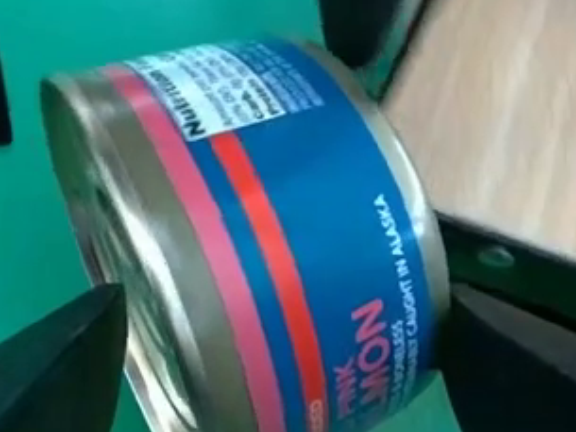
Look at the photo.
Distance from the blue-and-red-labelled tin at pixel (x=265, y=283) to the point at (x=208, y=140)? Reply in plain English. ~2.2 cm
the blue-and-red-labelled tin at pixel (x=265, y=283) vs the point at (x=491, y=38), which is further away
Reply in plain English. The point at (x=491, y=38) sits farther back.
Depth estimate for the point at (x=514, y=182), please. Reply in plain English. Around 13.9 cm.
